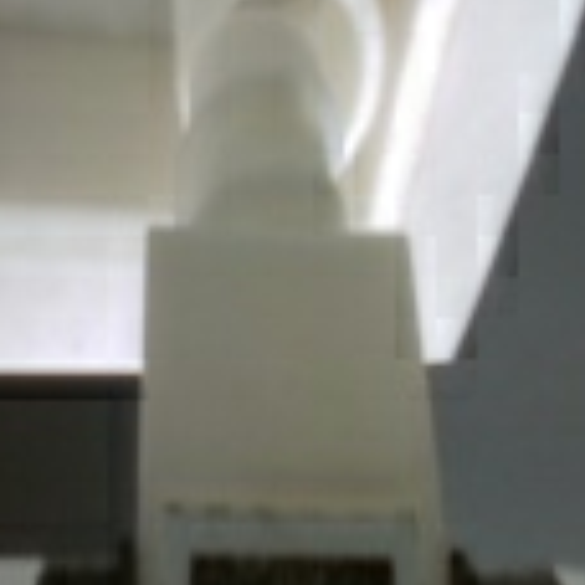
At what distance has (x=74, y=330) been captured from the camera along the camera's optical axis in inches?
5.73

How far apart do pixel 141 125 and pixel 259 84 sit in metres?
0.055

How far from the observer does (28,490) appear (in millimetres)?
219

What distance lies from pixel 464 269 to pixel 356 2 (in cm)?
4.6

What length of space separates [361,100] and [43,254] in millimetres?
56

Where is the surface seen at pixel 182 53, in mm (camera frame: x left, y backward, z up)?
(16, -118, 20)

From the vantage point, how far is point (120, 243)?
0.453ft

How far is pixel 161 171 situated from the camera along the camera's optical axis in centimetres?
14.1

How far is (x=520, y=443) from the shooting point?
0.802ft

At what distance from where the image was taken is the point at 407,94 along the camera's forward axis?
13.1cm

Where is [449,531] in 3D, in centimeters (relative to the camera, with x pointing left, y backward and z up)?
(-4.9, -26.2, -4.2)

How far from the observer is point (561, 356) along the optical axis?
22.7 centimetres

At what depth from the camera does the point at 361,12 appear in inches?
4.82

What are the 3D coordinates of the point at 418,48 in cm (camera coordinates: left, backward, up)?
(-2.0, -12.7, 2.1)

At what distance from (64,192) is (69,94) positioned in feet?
0.045

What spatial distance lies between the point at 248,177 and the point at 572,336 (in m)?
0.156

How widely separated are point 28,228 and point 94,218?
0.011 metres

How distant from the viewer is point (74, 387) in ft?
0.663
